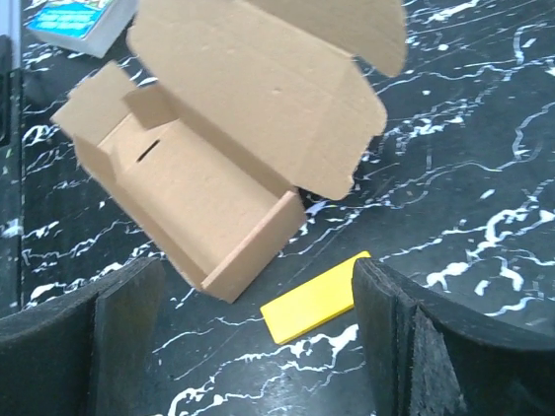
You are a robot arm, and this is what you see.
Question: Can you tell me which is farther away, point [135, 106] or point [74, 355]?
Answer: Point [135, 106]

Question: From point [546, 125], how far is point [135, 106]? Use m.
Answer: 0.352 m

Question: how far apart point [74, 355] and point [118, 218]
Use m.
Answer: 0.304 m

Question: What's the range from the camera to point [546, 125]? Use m.
Answer: 0.289 m

